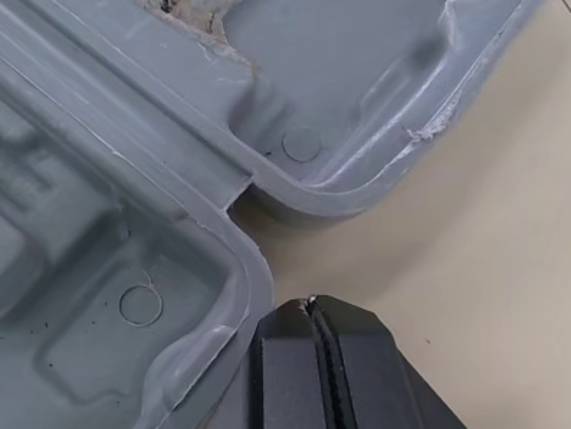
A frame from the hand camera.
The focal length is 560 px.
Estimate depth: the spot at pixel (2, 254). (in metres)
0.096

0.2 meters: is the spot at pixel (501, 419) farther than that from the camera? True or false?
false

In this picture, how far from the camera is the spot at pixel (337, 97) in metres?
0.130

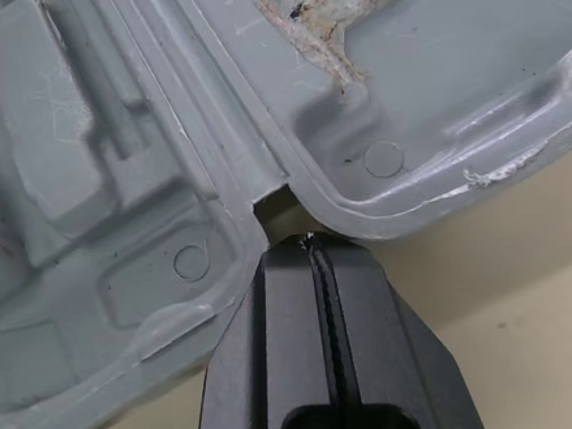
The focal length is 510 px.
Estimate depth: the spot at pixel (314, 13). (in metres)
0.124

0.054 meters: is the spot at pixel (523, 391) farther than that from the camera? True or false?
true

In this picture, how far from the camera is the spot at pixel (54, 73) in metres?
0.117

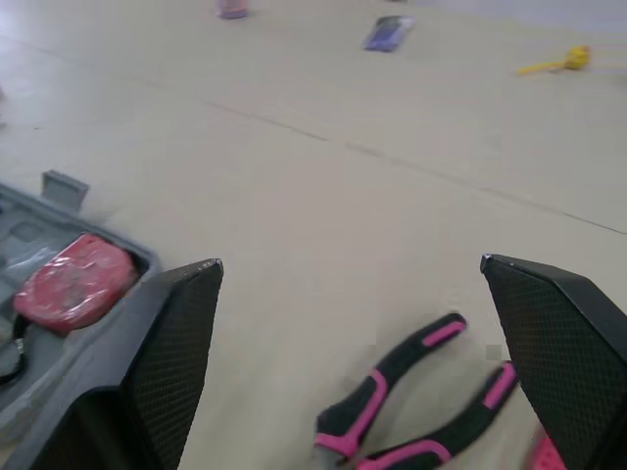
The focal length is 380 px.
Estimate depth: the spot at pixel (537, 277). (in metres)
0.077

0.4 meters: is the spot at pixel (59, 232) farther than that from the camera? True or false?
false

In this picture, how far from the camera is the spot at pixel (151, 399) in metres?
0.060

